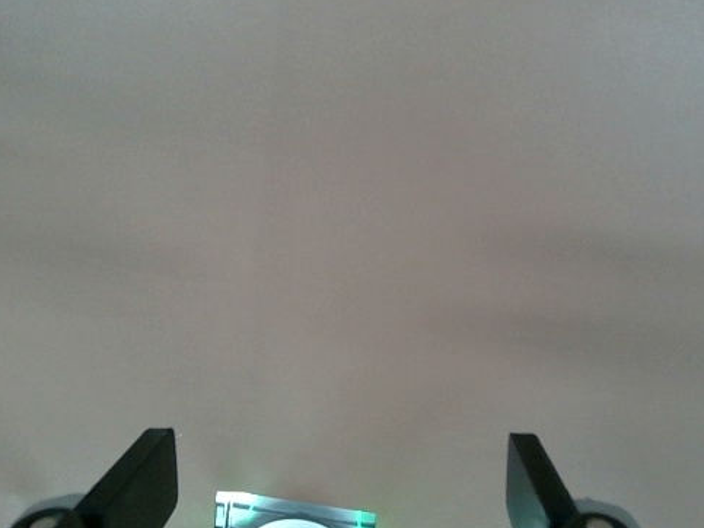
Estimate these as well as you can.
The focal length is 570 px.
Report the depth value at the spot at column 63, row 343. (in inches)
25.7 in
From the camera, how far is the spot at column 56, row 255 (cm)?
61.8 cm
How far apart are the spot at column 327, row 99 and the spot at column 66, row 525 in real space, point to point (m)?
0.478 m
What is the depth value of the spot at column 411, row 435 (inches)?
26.1 in
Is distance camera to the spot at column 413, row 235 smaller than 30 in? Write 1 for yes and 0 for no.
1
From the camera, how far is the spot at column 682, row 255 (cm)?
56.7 cm
